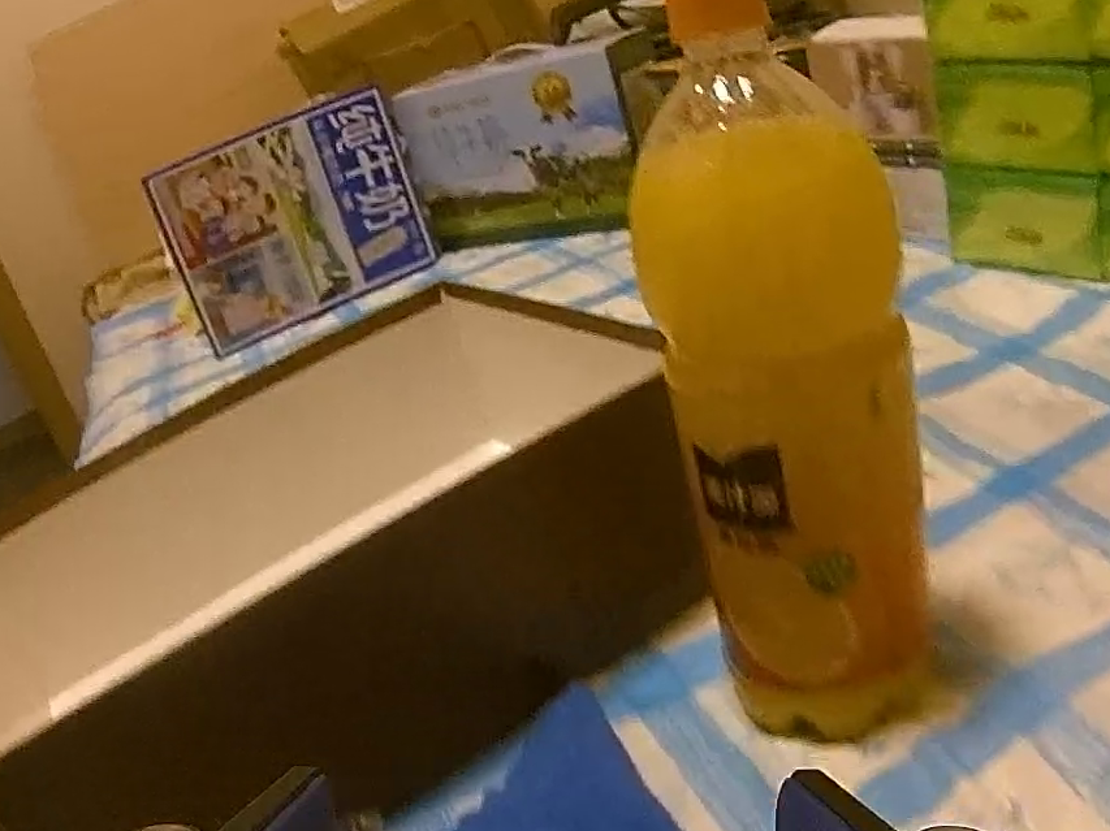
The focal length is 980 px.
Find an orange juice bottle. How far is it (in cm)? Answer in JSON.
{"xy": [764, 232], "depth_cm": 27.5}
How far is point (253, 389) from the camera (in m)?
0.55
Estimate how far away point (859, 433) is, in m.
0.30
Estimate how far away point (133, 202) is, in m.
1.60
